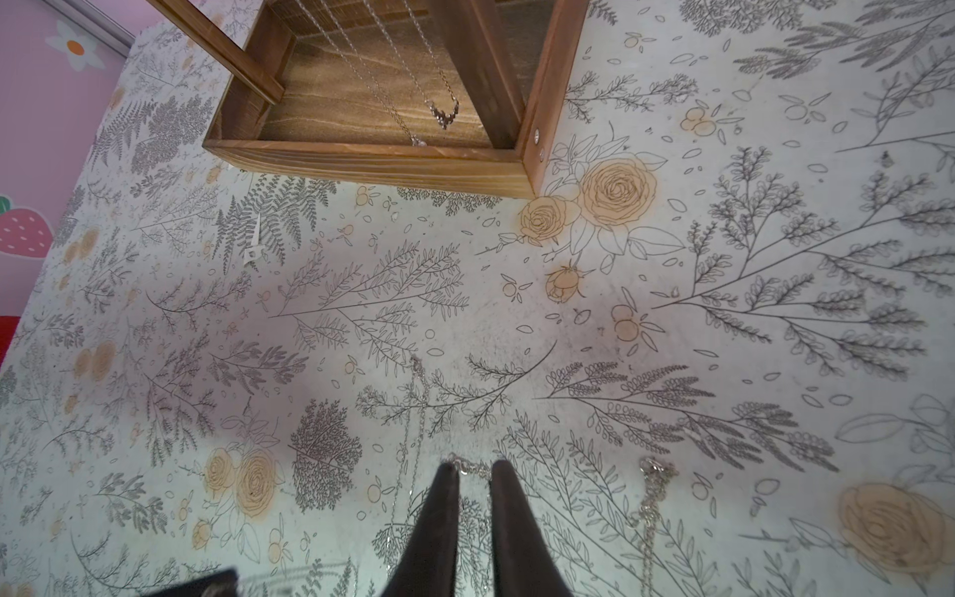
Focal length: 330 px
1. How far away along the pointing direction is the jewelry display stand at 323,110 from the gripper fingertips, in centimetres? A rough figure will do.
25
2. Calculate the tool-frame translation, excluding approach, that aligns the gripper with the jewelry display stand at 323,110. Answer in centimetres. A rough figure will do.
13 left / 9 up
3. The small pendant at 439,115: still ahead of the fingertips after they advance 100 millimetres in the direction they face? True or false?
True
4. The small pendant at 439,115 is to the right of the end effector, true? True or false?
False
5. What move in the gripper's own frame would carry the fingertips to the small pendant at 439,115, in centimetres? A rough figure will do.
2 left / 9 up / 20 forward
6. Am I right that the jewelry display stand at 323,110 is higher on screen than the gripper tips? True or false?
True
